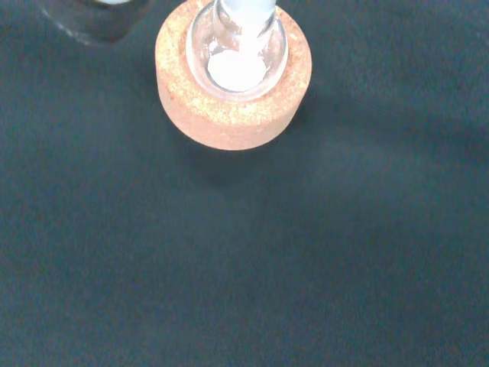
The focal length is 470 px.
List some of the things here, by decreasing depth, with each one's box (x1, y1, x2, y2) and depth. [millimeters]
cork ring stand: [155, 0, 312, 151]; 222 mm
clear glass container: [186, 0, 288, 102]; 214 mm

